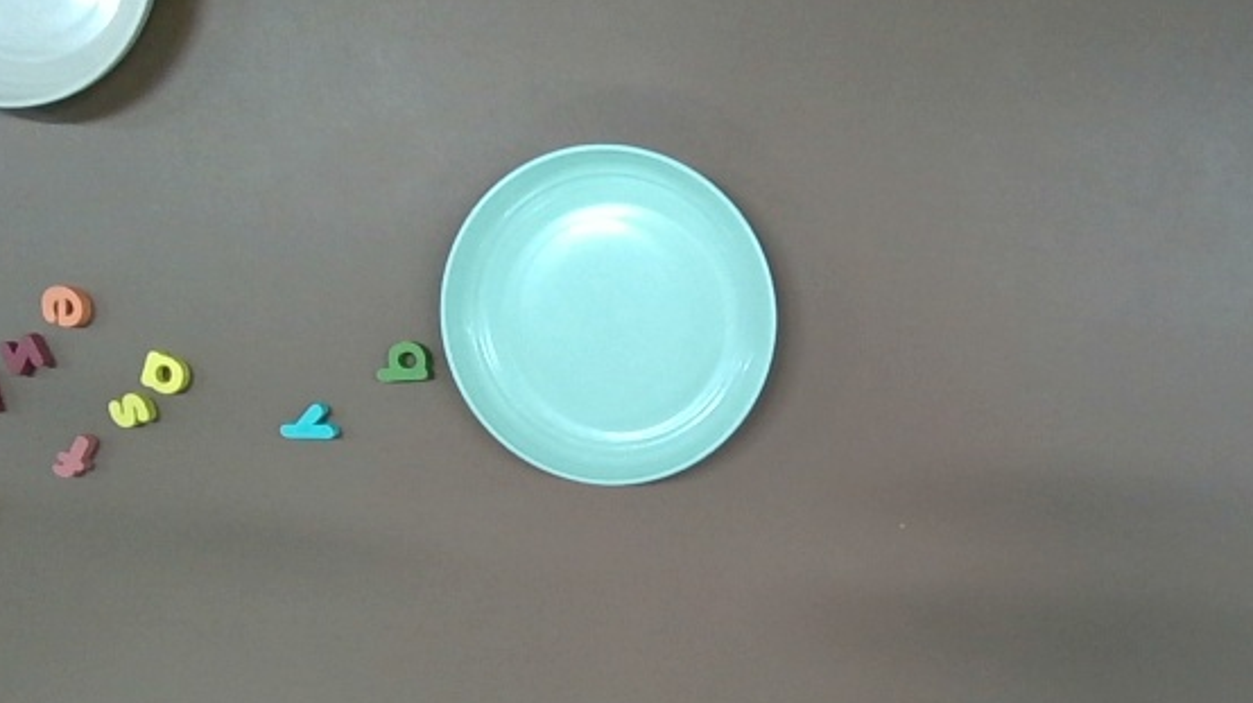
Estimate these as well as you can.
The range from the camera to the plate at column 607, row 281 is 0.533 metres.
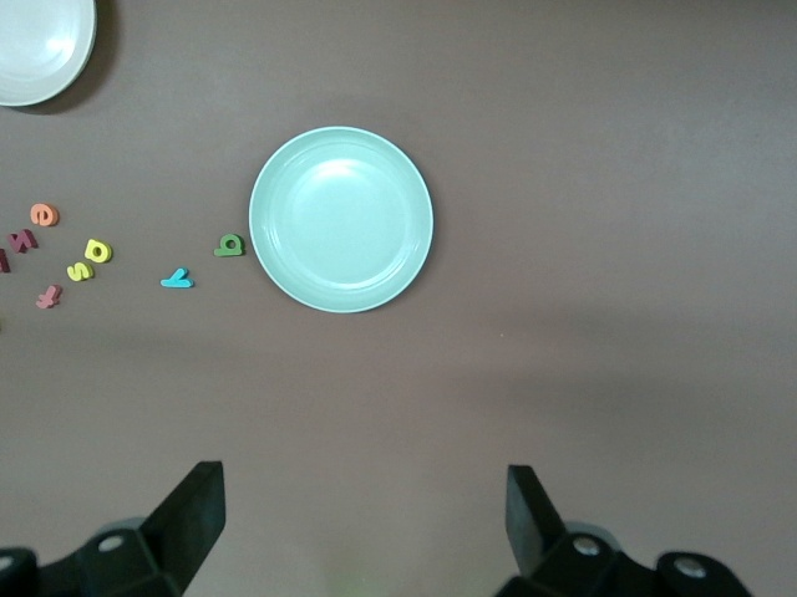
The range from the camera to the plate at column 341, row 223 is 0.541 metres.
